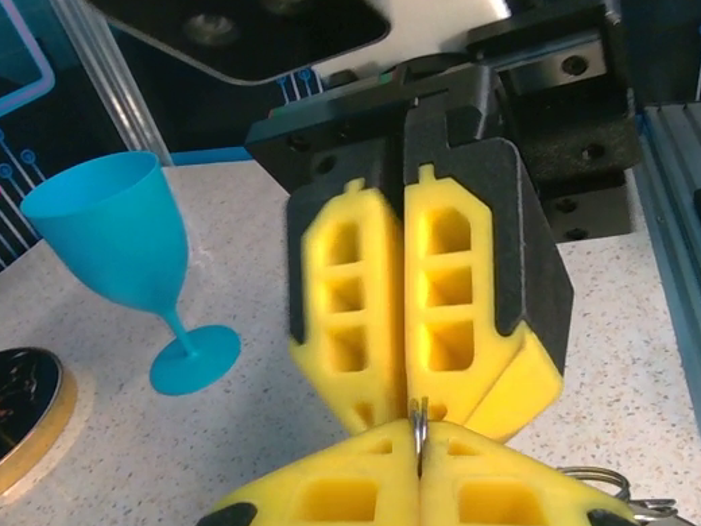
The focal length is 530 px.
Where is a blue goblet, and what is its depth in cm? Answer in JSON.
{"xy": [107, 213], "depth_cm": 30.3}
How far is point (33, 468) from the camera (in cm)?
36.4
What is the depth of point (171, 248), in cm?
34.9
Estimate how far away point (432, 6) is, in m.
0.12
